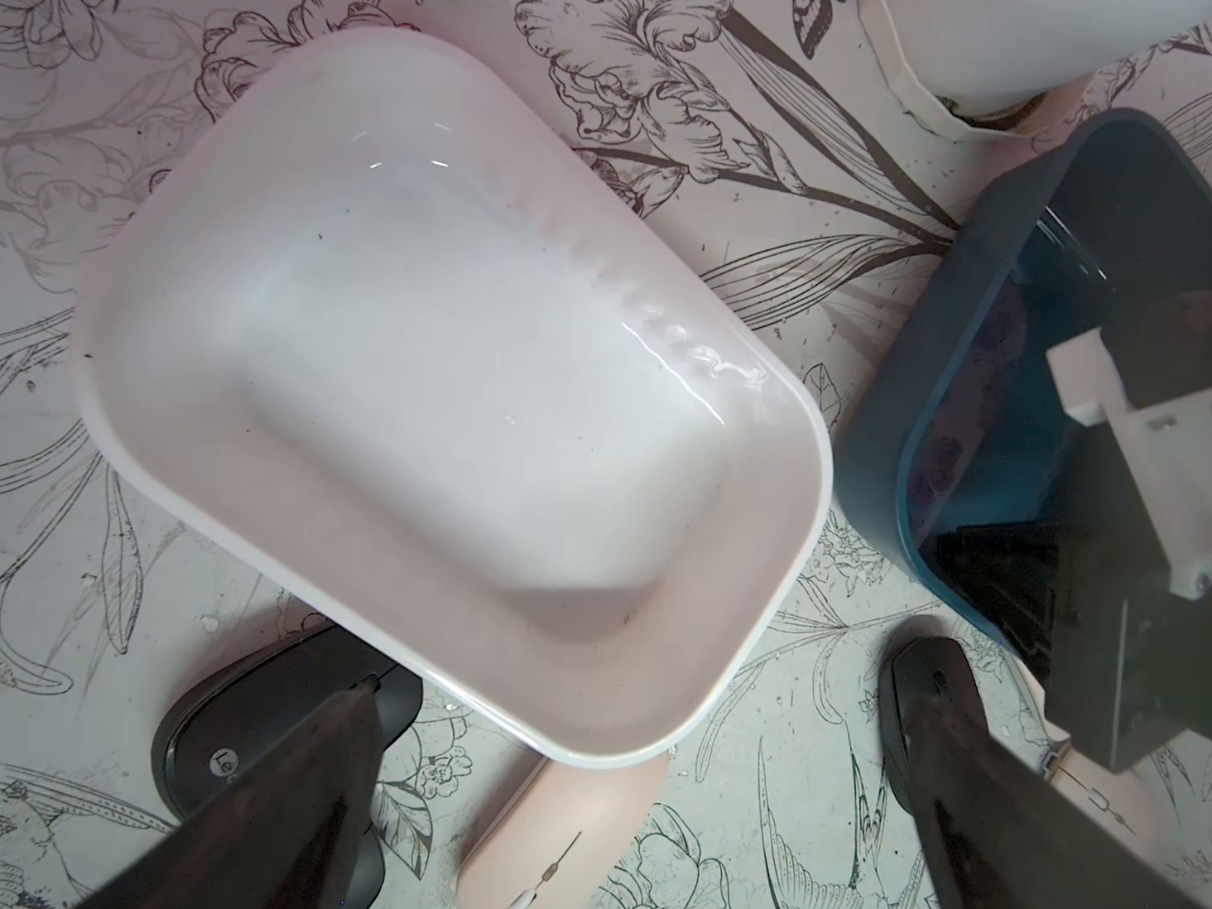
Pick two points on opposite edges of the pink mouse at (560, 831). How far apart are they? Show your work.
Physical size: about 5.9 cm
Opposite edges: (512, 793), (611, 871)
Size in the image = sqrt((611 - 512)^2 + (871 - 793)^2) = 126 px
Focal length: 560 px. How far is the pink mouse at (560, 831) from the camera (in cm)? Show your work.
Distance from the camera = focal length * physical size / size in the image = 560 * 5.9 / 126 = 26.2 cm
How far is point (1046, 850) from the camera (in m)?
0.06
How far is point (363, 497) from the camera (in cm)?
24.0
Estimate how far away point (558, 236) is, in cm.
25.1
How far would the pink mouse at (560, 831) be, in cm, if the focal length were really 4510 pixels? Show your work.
Distance from the camera = focal length * physical size / size in the image = 4510 * 5.9 / 126 = 211.2 cm
